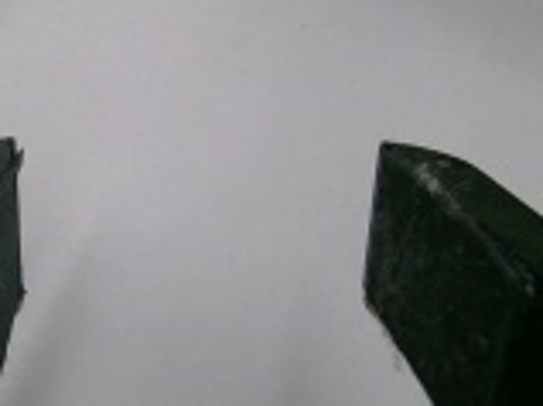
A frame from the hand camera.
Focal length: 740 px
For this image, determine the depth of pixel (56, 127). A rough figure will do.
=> 187mm
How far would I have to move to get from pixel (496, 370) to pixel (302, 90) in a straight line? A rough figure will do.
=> 160mm
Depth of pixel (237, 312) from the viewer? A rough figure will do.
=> 188mm
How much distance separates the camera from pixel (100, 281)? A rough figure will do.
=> 174mm
